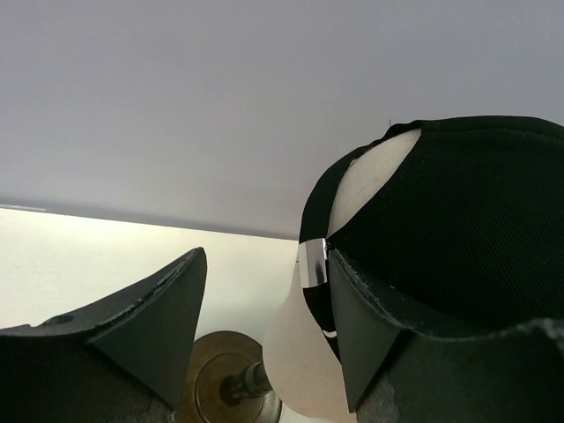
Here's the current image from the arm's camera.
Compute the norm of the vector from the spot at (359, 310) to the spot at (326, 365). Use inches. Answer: 5.3
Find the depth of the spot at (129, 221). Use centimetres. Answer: 51.8
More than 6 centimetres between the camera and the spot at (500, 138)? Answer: Yes.
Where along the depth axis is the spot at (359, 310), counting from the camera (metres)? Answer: 0.090
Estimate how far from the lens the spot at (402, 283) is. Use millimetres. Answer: 134
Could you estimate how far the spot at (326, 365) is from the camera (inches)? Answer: 8.2
